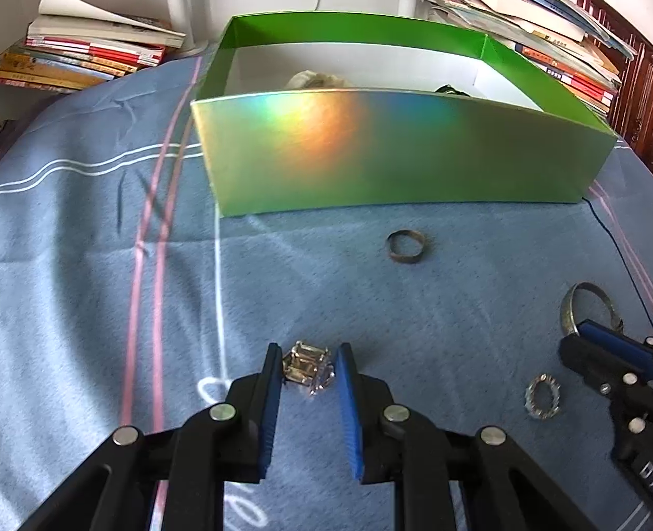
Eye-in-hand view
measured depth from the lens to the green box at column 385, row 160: 15 cm
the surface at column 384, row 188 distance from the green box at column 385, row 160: 2 cm
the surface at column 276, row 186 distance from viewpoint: 15 cm
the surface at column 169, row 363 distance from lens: 12 cm
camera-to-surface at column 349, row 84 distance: 22 cm
